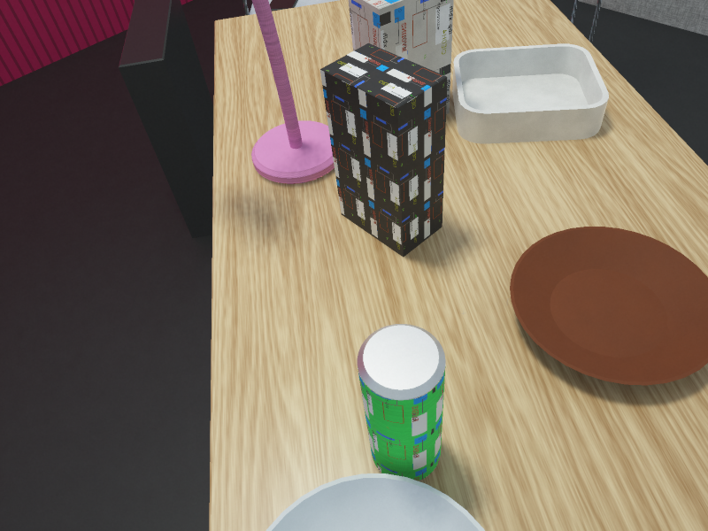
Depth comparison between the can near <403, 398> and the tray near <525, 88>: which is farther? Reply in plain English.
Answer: Given the can near <403, 398> and the tray near <525, 88>, the farther one from the lens is the tray.
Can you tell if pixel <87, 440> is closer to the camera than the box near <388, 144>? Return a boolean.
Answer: false
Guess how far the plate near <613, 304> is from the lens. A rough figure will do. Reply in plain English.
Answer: The picture puts the plate near <613, 304> at a depth of 0.50 meters.
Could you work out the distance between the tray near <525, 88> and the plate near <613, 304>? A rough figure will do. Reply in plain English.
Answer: The plate near <613, 304> lies at a distance from the tray near <525, 88> of about 0.36 meters.
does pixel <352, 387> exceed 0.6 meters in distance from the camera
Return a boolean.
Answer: false
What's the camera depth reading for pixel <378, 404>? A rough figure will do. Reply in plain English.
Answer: The camera sees pixel <378, 404> at a depth of 0.34 meters.
